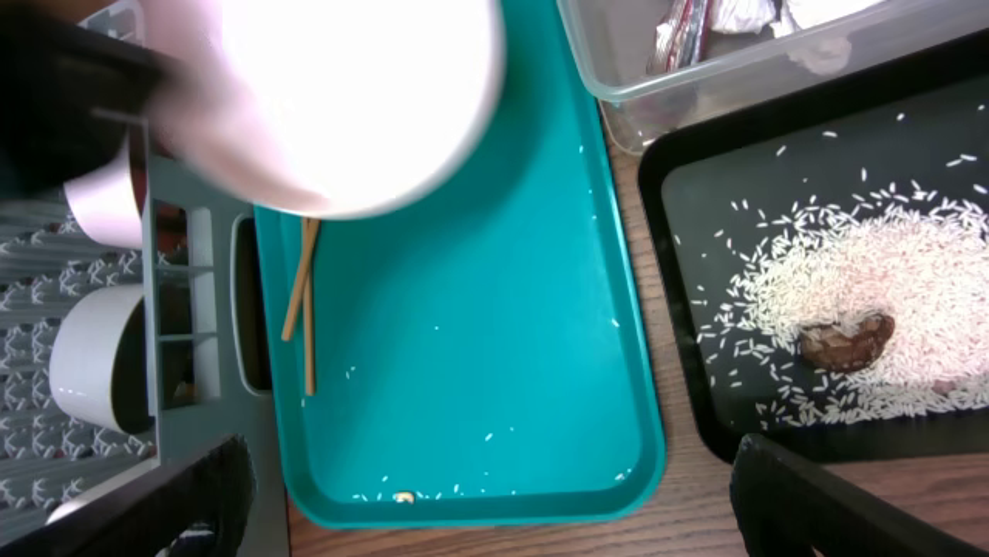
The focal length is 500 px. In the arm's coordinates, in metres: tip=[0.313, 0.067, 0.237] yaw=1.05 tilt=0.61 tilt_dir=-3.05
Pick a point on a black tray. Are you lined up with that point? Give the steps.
Black tray: at (713, 163)
Where the gripper would land if it went straight down: (632, 354)
Gap right in the picture ≈ 0.048 m
Gap up in the picture ≈ 0.117 m
Picture right, in the arm's axes = (cos(yaw), sin(yaw)) = (cos(1.05), sin(1.05)) = (0.498, 0.867)
Picture up, in the arm's axes = (-sin(yaw), cos(yaw)) = (-0.867, 0.498)
Move = gap right * picture right + gap up * picture up = 0.048 * (0.498, 0.867) + 0.117 * (-0.867, 0.498) = (-0.078, 0.100) m
Goal = tip + move = (0.313, 0.067) + (-0.078, 0.100) = (0.235, 0.167) m
Length of the move = sqrt((-0.078)^2 + 0.100^2) = 0.127 m
Lined up (within 0.02 m)? 0.127 >= 0.02, so no
